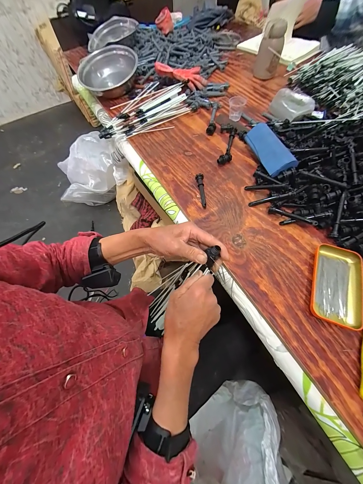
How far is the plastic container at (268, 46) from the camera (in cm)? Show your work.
Edges: (279, 19), (261, 79)
Physical span: about 22.1 cm
Apparent span = sqrt((279 - 261)^2 + (79 - 19)^2) = 63 px
Focal length: about 190 px
Distance = focal length * physical span / apparent span = 190 * 22.1 / 63 = 66.7 cm
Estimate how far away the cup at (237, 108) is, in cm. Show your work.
Edges: (239, 95), (230, 119)
Physical span: about 7.8 cm
Apparent span = sqrt((239 - 230)^2 + (119 - 95)^2) = 26 px
Distance = focal length * physical span / apparent span = 190 * 7.8 / 26 = 57.0 cm
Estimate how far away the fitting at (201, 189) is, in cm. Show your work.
Edges: (200, 173), (203, 208)
Physical span: about 8.7 cm
Apparent span = sqrt((203 - 200)^2 + (208 - 173)^2) = 35 px
Distance = focal length * physical span / apparent span = 190 * 8.7 / 35 = 47.2 cm
